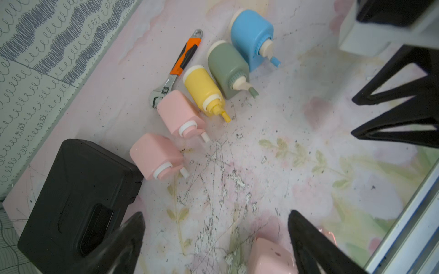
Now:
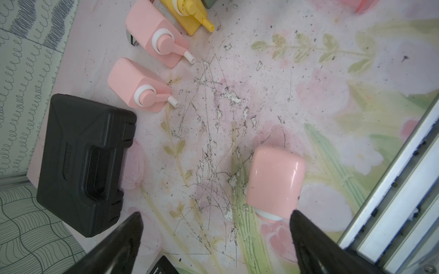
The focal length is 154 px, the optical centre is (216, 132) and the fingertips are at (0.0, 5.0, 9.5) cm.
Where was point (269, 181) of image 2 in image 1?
out of view
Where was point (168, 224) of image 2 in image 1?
out of view
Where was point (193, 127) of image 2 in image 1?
[199, 198]
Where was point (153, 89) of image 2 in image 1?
[170, 165]
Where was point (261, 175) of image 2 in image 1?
out of view
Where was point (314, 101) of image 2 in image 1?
[305, 203]
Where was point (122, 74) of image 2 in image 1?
[146, 150]
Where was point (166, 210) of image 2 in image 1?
out of view
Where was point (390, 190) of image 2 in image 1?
out of view
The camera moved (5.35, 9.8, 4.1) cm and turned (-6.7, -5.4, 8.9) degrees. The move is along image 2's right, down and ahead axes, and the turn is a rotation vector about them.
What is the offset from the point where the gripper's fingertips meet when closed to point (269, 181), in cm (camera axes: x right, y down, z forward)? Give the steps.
In image 1: out of view, so can't triangulate
Depth by eye ≈ 16.1 cm
Right of the camera ≈ 5.5 cm
Down from the camera ≈ 4.8 cm
From the fingertips = (right, down, depth) − fingertips = (5.5, 4.8, 16.1) − (0.0, 5.0, 9.5) = (5.5, -0.2, 6.6) cm
Is that point where the fingertips would close? no
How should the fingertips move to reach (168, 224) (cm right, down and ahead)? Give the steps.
In image 1: out of view, so can't triangulate
Depth by eye ≈ 29.7 cm
Right of the camera ≈ -9.3 cm
Down from the camera ≈ 16.6 cm
From the fingertips = (right, down, depth) − fingertips = (-9.3, 16.6, 29.7) − (0.0, 5.0, 9.5) = (-9.3, 11.6, 20.2) cm
Is that point where the fingertips would close? no
